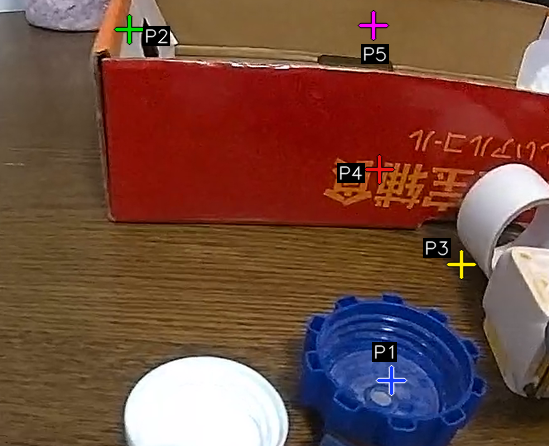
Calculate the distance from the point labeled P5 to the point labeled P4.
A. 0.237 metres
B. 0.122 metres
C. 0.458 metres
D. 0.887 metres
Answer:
A
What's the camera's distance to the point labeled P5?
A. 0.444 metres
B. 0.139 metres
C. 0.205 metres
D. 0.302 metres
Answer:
A
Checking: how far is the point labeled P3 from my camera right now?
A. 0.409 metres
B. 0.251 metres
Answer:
B
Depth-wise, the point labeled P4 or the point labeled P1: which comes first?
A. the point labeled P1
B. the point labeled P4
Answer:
A
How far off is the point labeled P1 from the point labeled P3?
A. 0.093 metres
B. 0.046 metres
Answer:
A
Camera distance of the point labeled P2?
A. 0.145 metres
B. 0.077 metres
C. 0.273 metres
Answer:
C
